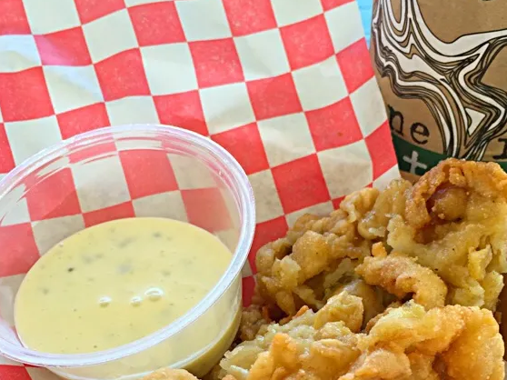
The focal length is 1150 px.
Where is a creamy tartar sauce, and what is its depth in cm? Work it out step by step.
Position in the image: (118, 285)
Opposite edges: (14, 319), (227, 248)
Apparent size = sqrt((227 - 14)^2 + (319 - 248)^2) = 225 px
Real size: about 5.4 cm
Distance = focal length * real size / apparent size = 1150 * 5.4 / 225 = 27.6 cm
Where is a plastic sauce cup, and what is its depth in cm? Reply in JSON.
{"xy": [91, 201], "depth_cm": 29.8}
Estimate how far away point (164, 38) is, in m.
0.304
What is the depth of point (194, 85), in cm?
30.1
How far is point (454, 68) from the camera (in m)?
0.267
